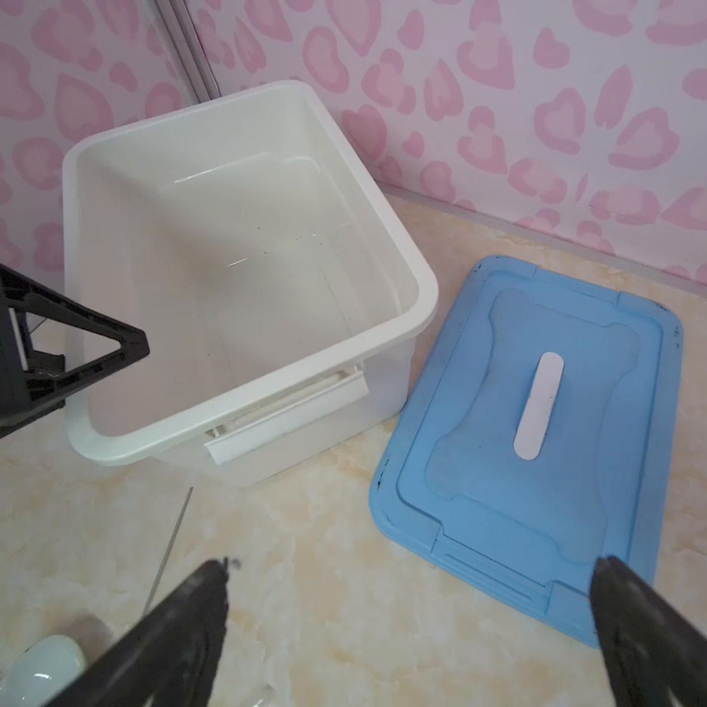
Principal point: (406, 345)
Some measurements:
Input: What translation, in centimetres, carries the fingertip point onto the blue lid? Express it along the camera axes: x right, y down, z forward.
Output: (9.3, 8.5, 24.5)
